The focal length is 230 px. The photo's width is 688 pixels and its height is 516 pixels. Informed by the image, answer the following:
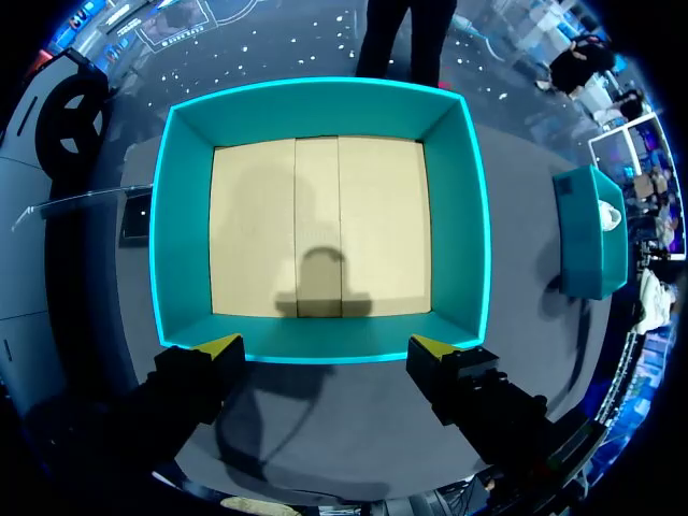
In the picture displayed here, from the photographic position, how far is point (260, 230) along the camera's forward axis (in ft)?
1.073

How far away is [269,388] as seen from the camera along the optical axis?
336 millimetres

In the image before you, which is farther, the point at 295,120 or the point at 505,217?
the point at 505,217

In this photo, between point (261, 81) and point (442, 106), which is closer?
point (442, 106)

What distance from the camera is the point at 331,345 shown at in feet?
0.751

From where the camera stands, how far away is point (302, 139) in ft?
1.068

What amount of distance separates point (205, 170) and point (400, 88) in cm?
30.4

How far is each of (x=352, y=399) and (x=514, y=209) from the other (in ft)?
1.565

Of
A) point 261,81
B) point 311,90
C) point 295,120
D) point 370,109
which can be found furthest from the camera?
point 261,81

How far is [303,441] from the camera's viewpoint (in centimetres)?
33.9

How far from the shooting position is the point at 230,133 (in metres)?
0.282

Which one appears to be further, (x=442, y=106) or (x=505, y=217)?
(x=505, y=217)

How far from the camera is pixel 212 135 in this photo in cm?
27.8

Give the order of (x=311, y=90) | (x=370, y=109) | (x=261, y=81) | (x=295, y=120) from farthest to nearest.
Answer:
(x=261, y=81) → (x=295, y=120) → (x=370, y=109) → (x=311, y=90)

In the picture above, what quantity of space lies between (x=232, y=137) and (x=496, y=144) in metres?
0.499

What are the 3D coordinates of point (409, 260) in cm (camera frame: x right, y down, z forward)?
(11.1, 0.5, 33.6)

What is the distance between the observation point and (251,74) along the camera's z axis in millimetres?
321

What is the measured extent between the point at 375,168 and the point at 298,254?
17.7cm

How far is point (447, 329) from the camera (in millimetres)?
248

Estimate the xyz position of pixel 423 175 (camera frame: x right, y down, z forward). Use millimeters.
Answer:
(140, -132, 334)

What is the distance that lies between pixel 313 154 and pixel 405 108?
0.157m

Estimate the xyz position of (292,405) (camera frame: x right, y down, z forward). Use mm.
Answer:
(-77, 263, 337)

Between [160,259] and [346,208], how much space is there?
26.2 cm
